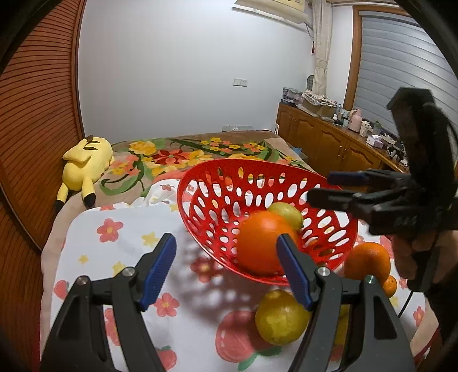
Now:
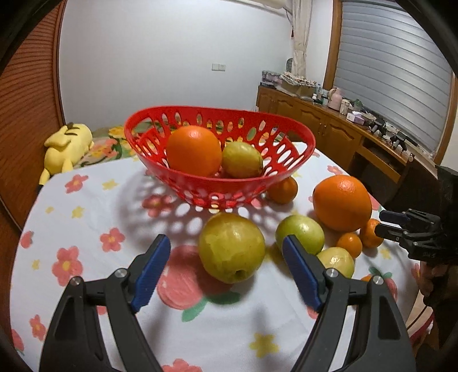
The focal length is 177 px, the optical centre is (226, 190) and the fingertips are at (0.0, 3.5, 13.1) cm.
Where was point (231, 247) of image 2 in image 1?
[287, 327]
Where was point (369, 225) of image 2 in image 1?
[388, 280]
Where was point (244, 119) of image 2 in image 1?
[285, 174]
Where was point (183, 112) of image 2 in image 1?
[225, 166]
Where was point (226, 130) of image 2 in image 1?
[267, 184]
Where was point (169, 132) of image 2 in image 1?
[212, 190]
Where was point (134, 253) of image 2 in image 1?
[191, 319]
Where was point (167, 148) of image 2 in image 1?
[212, 209]
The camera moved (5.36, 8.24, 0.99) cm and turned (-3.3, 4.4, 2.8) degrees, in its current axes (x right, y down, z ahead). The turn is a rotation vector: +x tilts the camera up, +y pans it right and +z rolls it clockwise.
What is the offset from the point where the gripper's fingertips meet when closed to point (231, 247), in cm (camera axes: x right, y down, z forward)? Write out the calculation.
Same point in image 1: (287, 327)
Lens distortion: too large to triangulate
Depth by eye ≈ 13.3 cm
Right of the camera ≈ 0.3 cm
Down from the camera ≈ 4.5 cm
From the fingertips = (right, down, depth) - fingertips = (0.3, 4.5, 13.3) - (0.0, 3.5, 13.1) = (0.3, 1.0, 0.2) cm
If I closed now, would that point be between the fingertips? maybe
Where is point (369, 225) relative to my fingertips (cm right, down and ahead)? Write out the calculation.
Same point in image 1: (388, 280)
Lens distortion: too large to triangulate
Depth by eye ≈ 19.1 cm
Right of the camera ≈ 21.0 cm
Down from the camera ≈ 5.1 cm
From the fingertips = (right, down, depth) - fingertips = (21.0, 5.1, 19.1) - (0.0, 3.5, 13.1) = (21.0, 1.6, 6.0) cm
If I closed now, would that point be between the fingertips? no
